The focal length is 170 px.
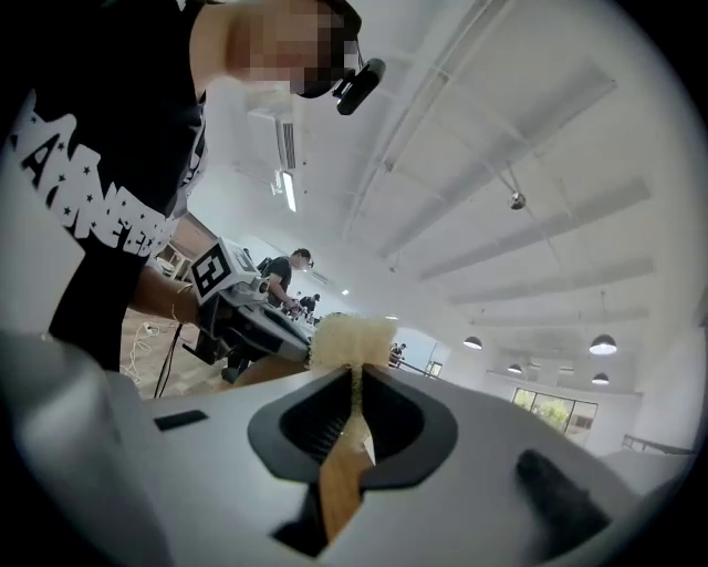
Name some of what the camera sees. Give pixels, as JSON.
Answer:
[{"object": "scrubber", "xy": [351, 339]}]

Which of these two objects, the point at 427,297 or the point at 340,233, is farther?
the point at 427,297

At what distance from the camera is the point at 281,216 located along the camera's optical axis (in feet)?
15.792

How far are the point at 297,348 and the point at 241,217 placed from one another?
5580 millimetres

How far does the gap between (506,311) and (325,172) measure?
240.62 inches

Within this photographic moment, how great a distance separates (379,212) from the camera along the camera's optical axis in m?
3.449

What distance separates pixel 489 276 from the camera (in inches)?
137.86

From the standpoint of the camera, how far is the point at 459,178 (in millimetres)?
2085

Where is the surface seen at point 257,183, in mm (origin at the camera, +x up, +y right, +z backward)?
(2415, -2419, -3294)

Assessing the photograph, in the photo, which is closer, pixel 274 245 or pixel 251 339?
pixel 251 339

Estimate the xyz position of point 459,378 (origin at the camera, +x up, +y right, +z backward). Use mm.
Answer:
(-3561, 3832, -5223)

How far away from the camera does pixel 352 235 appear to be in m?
4.603

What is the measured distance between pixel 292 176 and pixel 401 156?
7.685 ft

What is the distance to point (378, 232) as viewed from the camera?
4.076 metres

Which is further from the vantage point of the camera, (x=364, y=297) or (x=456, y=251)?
(x=364, y=297)

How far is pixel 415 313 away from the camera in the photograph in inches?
207.19

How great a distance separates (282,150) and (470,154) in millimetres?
3103

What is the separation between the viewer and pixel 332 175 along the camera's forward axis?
113.80 inches
